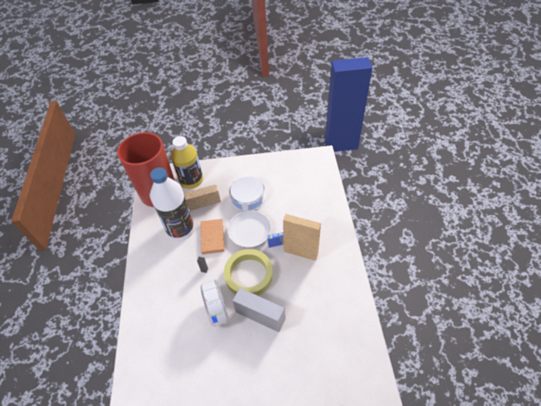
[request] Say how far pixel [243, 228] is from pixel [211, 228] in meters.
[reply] 0.073 m
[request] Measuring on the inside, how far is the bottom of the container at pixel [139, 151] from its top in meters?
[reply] 0.151 m
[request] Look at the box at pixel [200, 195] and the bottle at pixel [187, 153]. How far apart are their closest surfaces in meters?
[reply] 0.044 m
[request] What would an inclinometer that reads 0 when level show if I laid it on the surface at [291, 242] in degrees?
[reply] 90°
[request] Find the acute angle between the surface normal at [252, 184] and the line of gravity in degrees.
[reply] 0°
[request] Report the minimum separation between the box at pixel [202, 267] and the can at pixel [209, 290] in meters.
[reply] 0.048 m
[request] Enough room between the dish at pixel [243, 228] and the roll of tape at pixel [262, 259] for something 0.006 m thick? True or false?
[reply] true
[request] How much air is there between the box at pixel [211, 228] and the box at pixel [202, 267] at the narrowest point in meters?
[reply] 0.032 m
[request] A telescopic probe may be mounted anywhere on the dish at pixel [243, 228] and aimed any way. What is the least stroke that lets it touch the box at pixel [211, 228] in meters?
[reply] 0.012 m
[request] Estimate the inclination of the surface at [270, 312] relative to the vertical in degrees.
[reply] 89°
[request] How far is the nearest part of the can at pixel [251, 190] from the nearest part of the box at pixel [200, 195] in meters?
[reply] 0.023 m
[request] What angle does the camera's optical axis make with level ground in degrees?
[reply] 53°
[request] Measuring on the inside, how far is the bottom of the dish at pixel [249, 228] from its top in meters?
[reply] 0.013 m
